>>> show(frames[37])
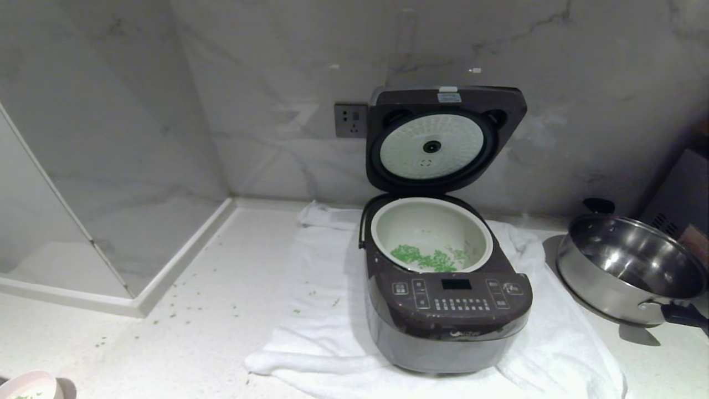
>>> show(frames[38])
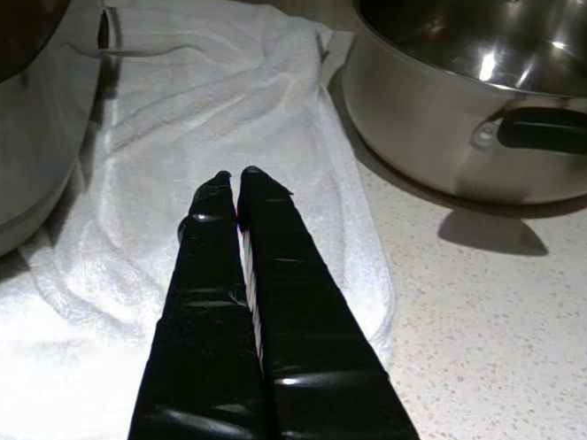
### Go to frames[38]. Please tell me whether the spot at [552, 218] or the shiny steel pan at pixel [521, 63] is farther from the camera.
The shiny steel pan at pixel [521, 63] lies farther out.

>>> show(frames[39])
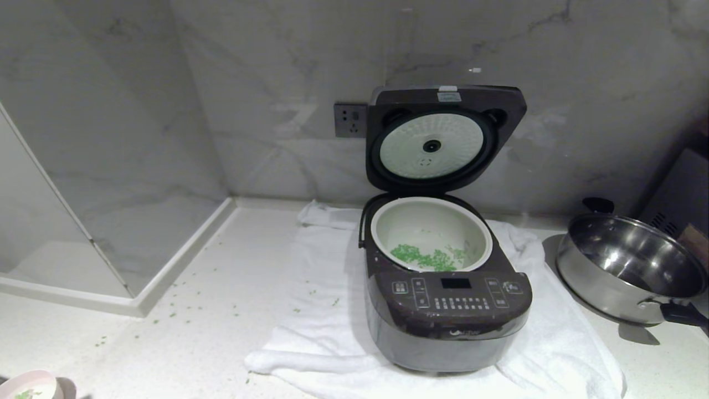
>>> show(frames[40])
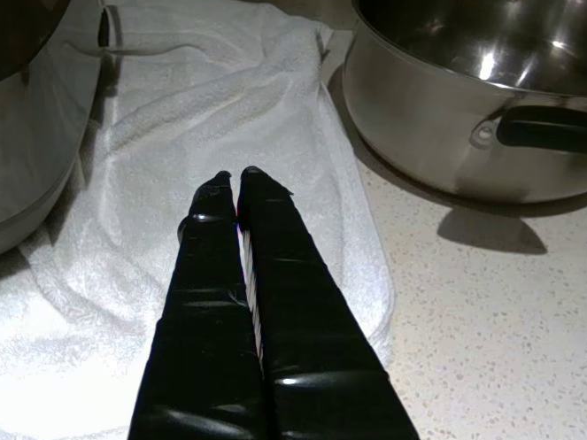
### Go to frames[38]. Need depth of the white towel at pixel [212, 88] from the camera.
Maybe 0.527 metres.

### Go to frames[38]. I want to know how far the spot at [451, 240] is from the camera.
Close to 0.455 metres.

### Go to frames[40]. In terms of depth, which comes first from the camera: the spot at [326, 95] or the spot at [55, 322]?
It looks like the spot at [55, 322] is nearer.

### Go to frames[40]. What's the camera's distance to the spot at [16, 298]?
I'd say 0.348 metres.

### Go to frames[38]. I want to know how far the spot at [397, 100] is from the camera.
It's about 0.446 metres away.

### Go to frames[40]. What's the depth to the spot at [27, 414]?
Approximately 0.305 metres.

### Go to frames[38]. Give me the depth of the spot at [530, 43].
Maybe 0.574 metres.

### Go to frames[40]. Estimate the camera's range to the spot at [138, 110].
Somewhere near 0.486 metres.

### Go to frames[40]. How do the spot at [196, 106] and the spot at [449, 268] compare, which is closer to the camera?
The spot at [449, 268] is in front.

